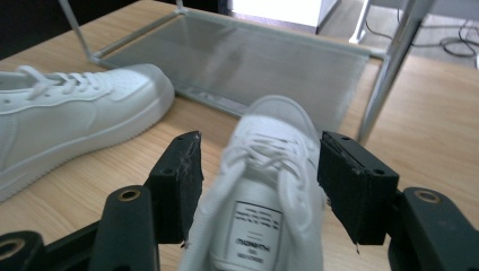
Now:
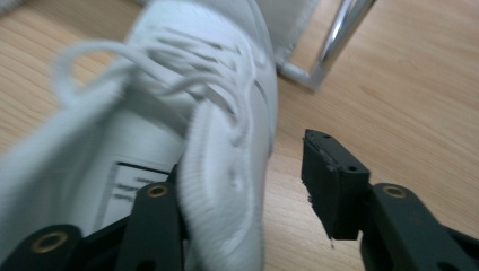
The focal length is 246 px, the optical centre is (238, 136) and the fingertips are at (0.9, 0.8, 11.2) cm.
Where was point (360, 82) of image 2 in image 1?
[393, 157]
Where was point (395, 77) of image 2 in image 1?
[424, 151]
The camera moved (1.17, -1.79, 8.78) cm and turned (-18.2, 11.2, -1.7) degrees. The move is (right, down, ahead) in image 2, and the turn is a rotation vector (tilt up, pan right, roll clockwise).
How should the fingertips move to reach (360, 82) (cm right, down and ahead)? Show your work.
Same point in image 1: (393, 157)
Lens distortion: small
Without the rotation = (393, 157) rotated by (18.2, -11.2, 1.7) degrees = (335, 83)
Shift in x = 335 - 360 = -25 px
Pixels from centre = 335 - 238 = 97 px
Depth = (focal length · move right - pixels from centre · move ahead) / shift = (246 · 1.17 - 97 · 8.78) / (-25) = (287.82 - 851.66) / (-25) = -563.84 / (-25) = 22.6 cm
Right of the camera = (x - centre x) · depth / focal length = (360 - 238) · 22.6 / 246 = 11.2 cm
Down from the camera = (y - centre y) · depth / focal length = (82 - 136) · 22.6 / 246 = -5.0 cm
From the fingertips = (right, down, depth) - fingertips = (11.2, -5.0, 22.6) - (0.9, 0.8, 11.2) = (10.3, -5.8, 11.4) cm
Between the fingers? no
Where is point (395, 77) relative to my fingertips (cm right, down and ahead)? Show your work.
Same point in image 1: (424, 151)
Lens distortion: small
Without the rotation = (424, 151) rotated by (18.2, -11.2, 1.7) degrees = (362, 79)
Shift in x = 362 - 395 = -33 px
Pixels from centre = 362 - 238 = 124 px
Depth = (focal length · move right - pixels from centre · move ahead) / shift = (246 · 1.17 - 124 · 8.78) / (-33) = (287.82 - 1088.72) / (-33) = -800.9 / (-33) = 24.3 cm
Right of the camera ≈ 15.7 cm
Down from the camera ≈ -5.9 cm
From the fingertips = (right, down, depth) - fingertips = (15.7, -5.9, 24.3) - (0.9, 0.8, 11.2) = (14.8, -6.7, 13.1) cm
Between the fingers? no
